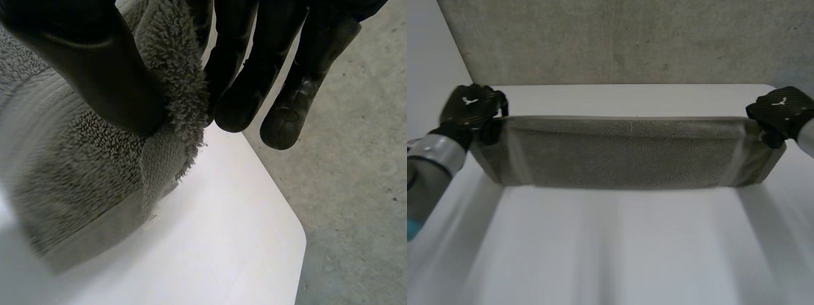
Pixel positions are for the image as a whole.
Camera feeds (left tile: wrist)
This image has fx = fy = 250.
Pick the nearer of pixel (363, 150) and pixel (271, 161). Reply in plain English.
In the comparison between pixel (363, 150) and pixel (271, 161), the closer to the camera is pixel (363, 150).
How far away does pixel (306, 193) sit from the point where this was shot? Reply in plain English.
The depth of pixel (306, 193) is 62.5 cm.
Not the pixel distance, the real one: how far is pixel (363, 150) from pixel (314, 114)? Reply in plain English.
Pixel (363, 150) and pixel (314, 114) sit about 12.8 cm from each other.
